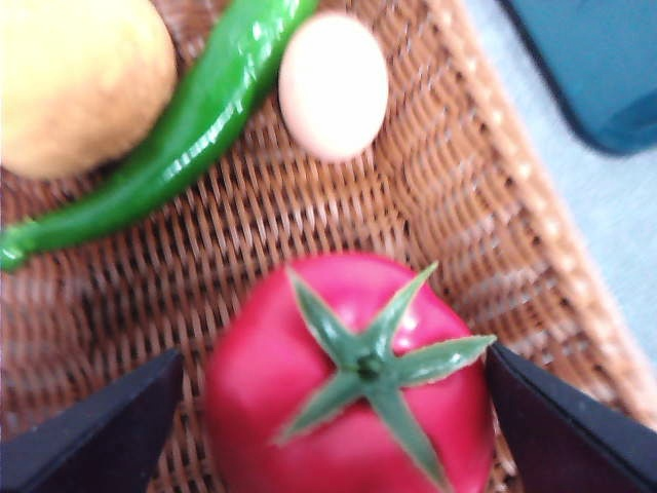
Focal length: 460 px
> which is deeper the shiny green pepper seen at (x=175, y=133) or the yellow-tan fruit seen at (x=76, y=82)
shiny green pepper
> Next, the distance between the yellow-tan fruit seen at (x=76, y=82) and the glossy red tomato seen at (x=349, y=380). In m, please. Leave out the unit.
0.120
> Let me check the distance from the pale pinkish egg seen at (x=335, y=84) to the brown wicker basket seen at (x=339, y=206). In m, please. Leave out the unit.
0.052
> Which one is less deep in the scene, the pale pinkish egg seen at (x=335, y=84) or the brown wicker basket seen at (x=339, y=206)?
pale pinkish egg
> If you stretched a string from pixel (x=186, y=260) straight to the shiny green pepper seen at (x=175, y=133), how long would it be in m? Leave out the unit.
0.050
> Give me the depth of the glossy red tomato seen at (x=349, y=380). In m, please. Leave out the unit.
0.109
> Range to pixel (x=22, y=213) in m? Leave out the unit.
0.167
